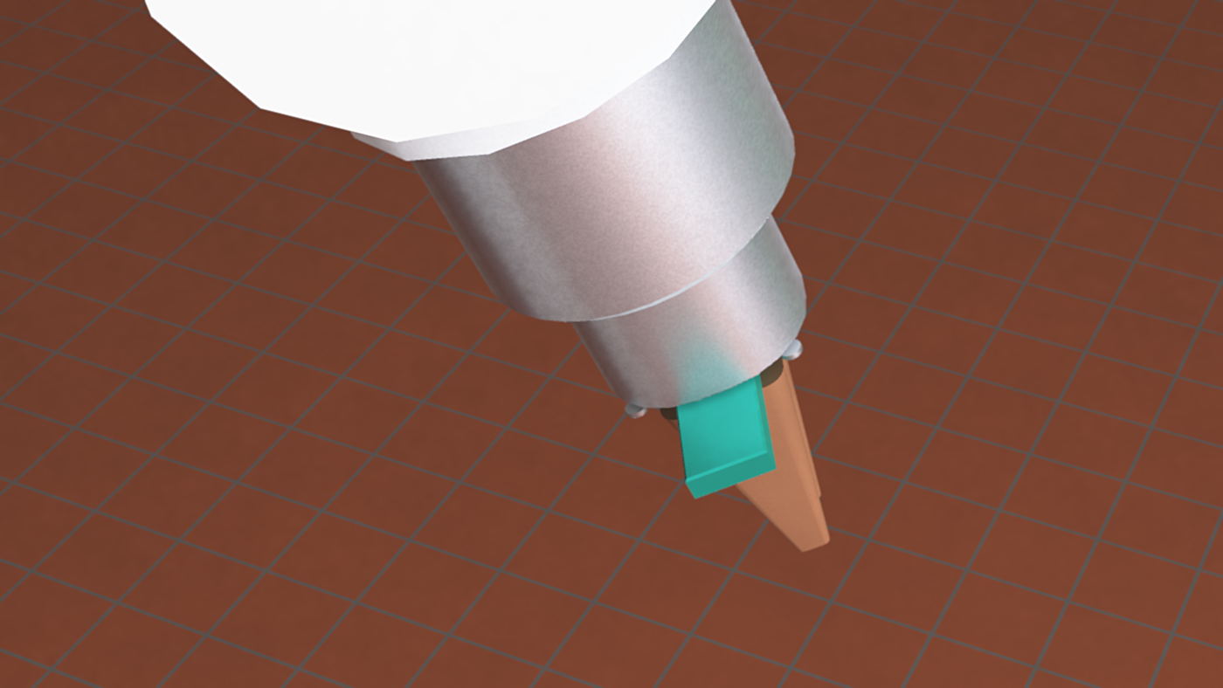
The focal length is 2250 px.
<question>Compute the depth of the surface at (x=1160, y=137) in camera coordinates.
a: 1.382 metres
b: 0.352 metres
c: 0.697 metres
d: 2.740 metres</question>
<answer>a</answer>
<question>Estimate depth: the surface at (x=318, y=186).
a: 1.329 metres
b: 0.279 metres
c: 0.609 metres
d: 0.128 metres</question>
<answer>a</answer>
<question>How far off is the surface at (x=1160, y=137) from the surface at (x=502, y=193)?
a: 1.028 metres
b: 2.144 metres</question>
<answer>a</answer>
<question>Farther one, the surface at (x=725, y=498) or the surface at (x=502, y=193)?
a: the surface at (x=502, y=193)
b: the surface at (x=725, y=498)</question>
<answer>b</answer>
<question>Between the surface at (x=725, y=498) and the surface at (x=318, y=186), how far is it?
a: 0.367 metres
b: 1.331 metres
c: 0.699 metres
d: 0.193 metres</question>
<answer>a</answer>
